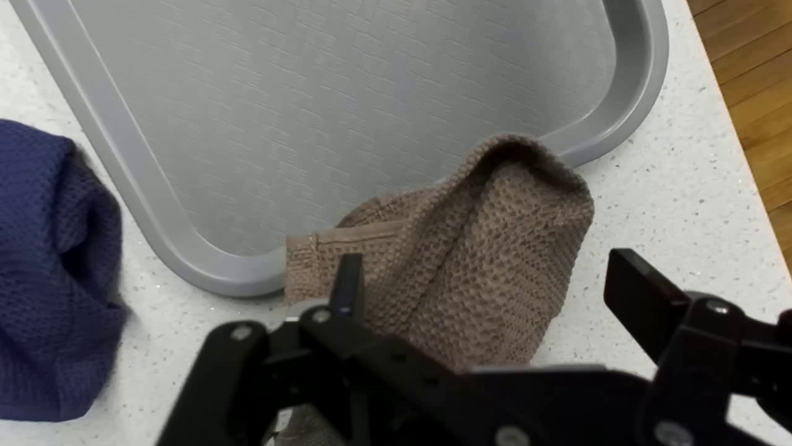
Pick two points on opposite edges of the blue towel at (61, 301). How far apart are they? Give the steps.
True size: about 15.9 cm
Edge pixels: (61, 137), (61, 420)
Apparent size = 420 - 137 = 283 px
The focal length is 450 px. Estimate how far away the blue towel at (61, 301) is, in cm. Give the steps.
Depth = focal length * true size / apparent size = 450 * 15.9 / 283 = 25.3 cm
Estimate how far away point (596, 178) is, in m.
0.266
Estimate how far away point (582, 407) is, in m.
0.083
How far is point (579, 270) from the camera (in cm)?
27.8
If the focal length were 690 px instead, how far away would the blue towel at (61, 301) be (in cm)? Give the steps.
Depth = focal length * true size / apparent size = 690 * 15.9 / 283 = 38.8 cm
